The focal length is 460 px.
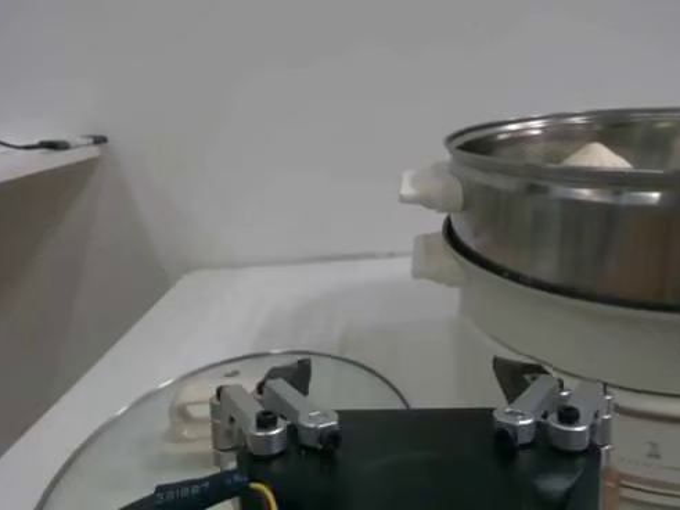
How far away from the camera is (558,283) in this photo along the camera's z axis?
0.246m

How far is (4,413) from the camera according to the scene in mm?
905

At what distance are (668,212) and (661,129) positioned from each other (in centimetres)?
25.8

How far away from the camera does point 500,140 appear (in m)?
0.413

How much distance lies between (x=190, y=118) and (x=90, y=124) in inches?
5.90

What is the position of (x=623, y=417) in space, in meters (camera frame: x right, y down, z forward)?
(0.167, 0.096, 0.251)

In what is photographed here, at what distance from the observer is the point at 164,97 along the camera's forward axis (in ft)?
2.204

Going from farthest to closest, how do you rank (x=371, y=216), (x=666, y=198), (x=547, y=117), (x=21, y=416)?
(x=21, y=416) → (x=371, y=216) → (x=547, y=117) → (x=666, y=198)

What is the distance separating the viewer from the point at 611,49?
1.882 ft

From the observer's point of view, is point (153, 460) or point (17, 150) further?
point (17, 150)

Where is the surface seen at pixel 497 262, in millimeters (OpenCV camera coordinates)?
(101, 5, 284)

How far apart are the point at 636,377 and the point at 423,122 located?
0.479m

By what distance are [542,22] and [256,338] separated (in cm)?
53.9

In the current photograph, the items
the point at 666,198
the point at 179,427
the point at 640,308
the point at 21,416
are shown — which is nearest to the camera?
the point at 666,198

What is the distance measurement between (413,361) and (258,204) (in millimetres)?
373

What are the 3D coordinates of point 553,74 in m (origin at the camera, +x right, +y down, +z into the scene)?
(0.291, -0.246, 0.596)

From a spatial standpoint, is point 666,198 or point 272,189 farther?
point 272,189

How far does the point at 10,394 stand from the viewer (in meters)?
0.885

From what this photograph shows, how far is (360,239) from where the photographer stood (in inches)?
28.18

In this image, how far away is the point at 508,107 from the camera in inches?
24.40

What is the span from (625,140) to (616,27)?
10.44 inches

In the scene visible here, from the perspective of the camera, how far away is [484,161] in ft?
0.875

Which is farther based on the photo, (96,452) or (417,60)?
(417,60)
